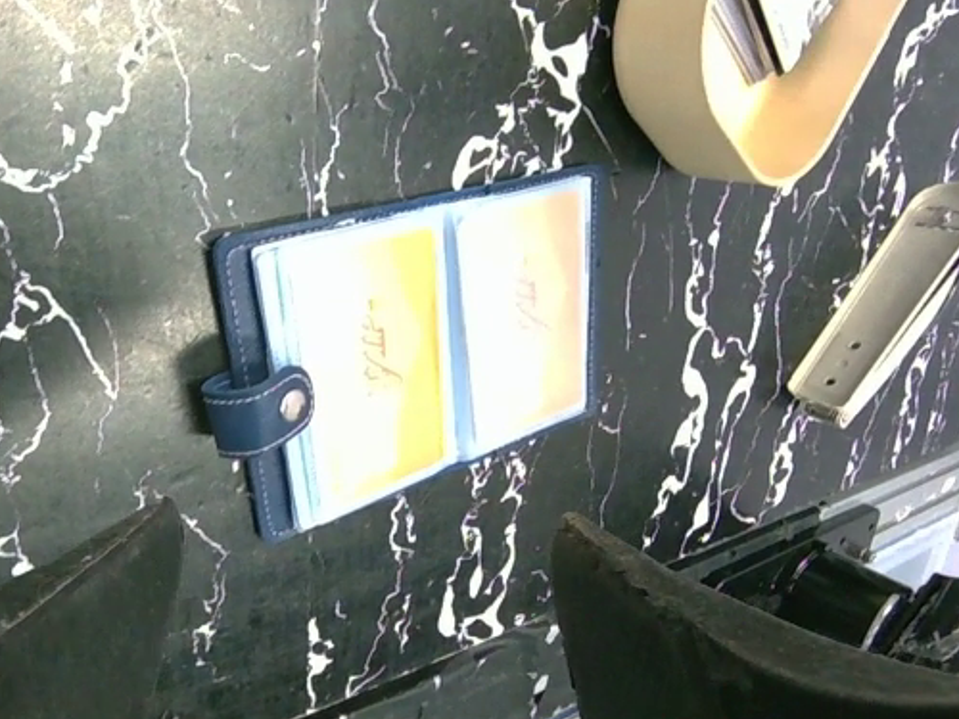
camera range to the card holder: 250 mm
the card holder span across: 95 mm
